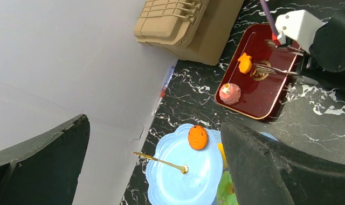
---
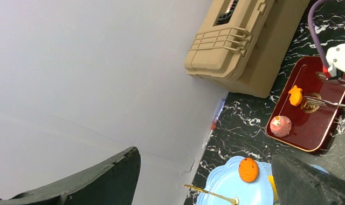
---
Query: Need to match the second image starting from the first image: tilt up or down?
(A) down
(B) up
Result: B
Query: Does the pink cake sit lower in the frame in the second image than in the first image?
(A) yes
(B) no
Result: A
